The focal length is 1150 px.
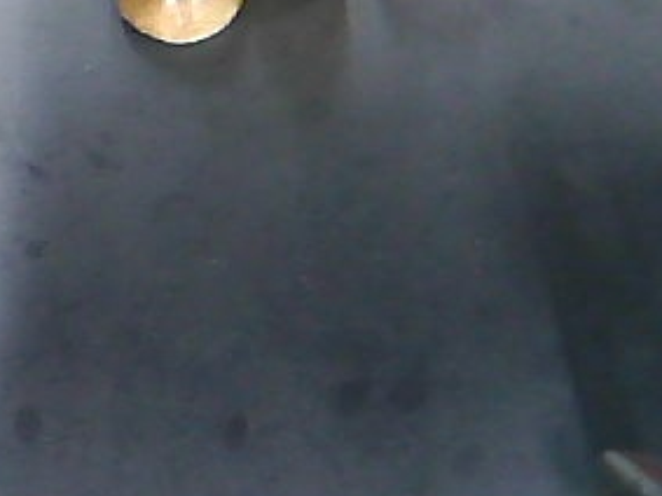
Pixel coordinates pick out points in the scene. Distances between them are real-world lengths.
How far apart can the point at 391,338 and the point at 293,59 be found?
0.177 meters

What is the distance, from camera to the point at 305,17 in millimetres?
636

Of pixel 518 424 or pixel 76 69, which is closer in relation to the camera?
pixel 518 424

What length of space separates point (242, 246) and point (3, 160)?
13.4 centimetres

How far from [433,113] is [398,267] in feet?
0.317

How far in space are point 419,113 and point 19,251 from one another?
0.211 metres

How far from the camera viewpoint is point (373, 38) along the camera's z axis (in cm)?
62.6

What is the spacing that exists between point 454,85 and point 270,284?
6.05 inches

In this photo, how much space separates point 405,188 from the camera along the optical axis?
1.867 ft

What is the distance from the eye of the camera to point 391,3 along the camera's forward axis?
64.1 cm

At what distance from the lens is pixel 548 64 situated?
24.19 inches

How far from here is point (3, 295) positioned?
531 mm

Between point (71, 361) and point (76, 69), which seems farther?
point (76, 69)

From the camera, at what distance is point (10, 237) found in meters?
0.550

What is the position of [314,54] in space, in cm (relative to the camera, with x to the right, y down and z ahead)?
(-0.9, -10.2, 62.1)

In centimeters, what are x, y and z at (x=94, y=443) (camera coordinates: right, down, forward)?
(-10.0, 8.4, 48.7)

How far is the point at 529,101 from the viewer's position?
1.971 feet

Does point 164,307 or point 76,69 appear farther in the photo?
point 76,69

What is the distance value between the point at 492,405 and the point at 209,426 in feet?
0.395

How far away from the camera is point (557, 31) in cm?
62.8

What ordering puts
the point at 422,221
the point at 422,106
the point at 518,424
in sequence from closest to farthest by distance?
the point at 518,424
the point at 422,221
the point at 422,106

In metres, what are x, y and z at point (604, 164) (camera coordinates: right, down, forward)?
(0.130, -0.039, 0.577)

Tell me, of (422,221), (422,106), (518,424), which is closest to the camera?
(518,424)
